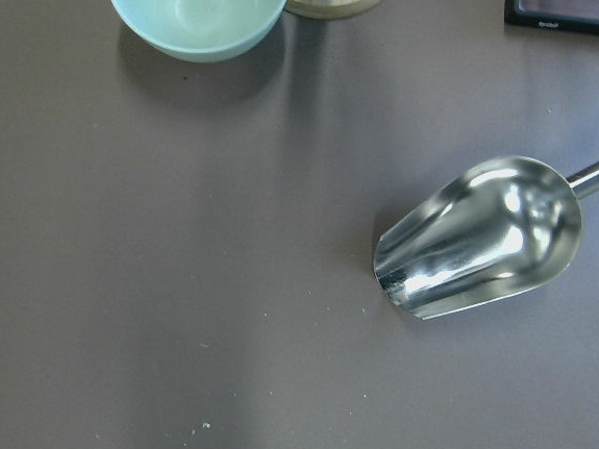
Input: the depth at point [552, 72]?
1. 274 millimeters 2. 401 millimeters 3. 861 millimeters 4. 588 millimeters
Output: 2
Input: How long would a straight line from point [456, 232] to point [560, 443] be?
1. 815 millimeters 2. 179 millimeters 3. 382 millimeters
Output: 2
Input: Point [59, 58] — depth?
1. 386 millimeters 2. 227 millimeters
Output: 1
Input: How far off is point [347, 242] from point [552, 72]?
1. 76 millimeters 2. 131 millimeters 3. 45 millimeters 4. 226 millimeters
Output: 4
Input: Depth reading at point [63, 195]?
1. 171 millimeters 2. 36 millimeters 3. 79 millimeters 4. 372 millimeters
Output: 4
